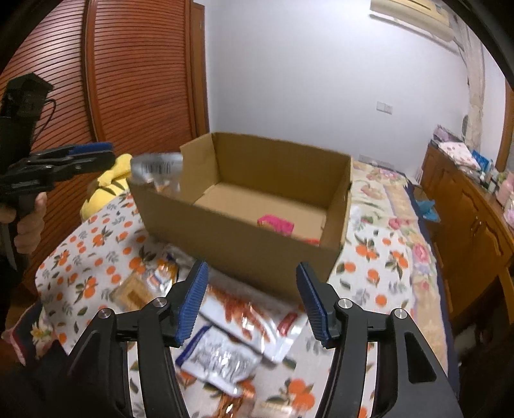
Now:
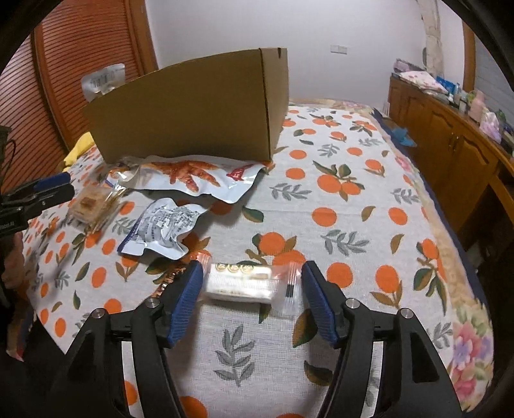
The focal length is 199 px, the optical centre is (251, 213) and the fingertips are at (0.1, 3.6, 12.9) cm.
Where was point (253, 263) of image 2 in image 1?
[281, 400]
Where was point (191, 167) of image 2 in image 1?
[247, 310]
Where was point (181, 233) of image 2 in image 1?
[239, 379]
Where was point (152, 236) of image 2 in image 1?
[212, 369]
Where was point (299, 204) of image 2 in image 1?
[323, 357]
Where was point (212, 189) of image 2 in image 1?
[264, 345]
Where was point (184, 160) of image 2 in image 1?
[239, 296]
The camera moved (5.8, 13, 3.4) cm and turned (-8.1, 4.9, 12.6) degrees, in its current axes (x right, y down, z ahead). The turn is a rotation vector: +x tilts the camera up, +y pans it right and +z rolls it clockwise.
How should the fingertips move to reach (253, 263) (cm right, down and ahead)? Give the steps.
Match in image 1: (281, 400)
Lens distortion: too large to triangulate
Depth ≈ 13.4 cm
Right of the camera = (x − centre x) × depth ÷ focal length = (253 − 251) × 13.4 ÷ 199 = 0.1 cm
Down from the camera = (y − centre y) × depth ÷ focal length = (263 − 213) × 13.4 ÷ 199 = 3.4 cm
Offset = (right, down, depth) − fingertips = (0.1, 3.4, 13.4) − (0.1, 3.6, 12.9) = (0.0, -0.2, 0.5) cm
Between the fingers? maybe
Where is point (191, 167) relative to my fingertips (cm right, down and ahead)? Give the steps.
Match in image 1: (247, 310)
Lens distortion: too large to triangulate
Depth ≈ 19.2 cm
Right of the camera ≈ -6.2 cm
Down from the camera ≈ -4.7 cm
Offset = (right, down, depth) − fingertips = (-6.2, -4.7, 19.2) − (0.1, 3.6, 12.9) = (-6.3, -8.3, 6.3) cm
Between the fingers? no
